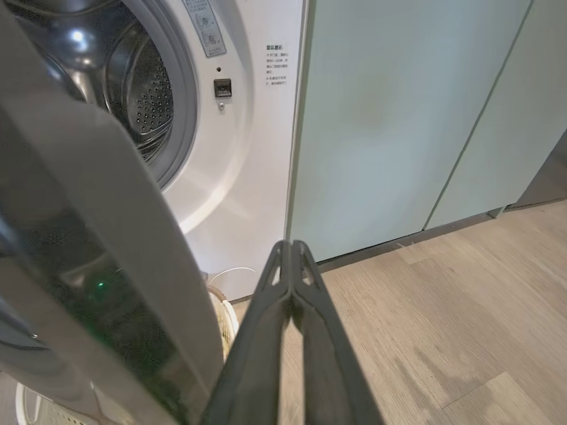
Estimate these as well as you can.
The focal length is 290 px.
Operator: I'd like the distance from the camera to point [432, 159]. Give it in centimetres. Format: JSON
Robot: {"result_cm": 59.6}
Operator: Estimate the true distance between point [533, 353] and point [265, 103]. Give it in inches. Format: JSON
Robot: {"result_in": 30.7}
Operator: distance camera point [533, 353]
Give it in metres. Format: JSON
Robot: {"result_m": 0.616}
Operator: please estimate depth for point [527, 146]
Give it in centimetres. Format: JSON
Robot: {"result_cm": 73.7}
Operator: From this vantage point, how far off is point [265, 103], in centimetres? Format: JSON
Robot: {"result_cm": 37.1}
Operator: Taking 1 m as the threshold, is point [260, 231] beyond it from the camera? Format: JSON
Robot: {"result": false}
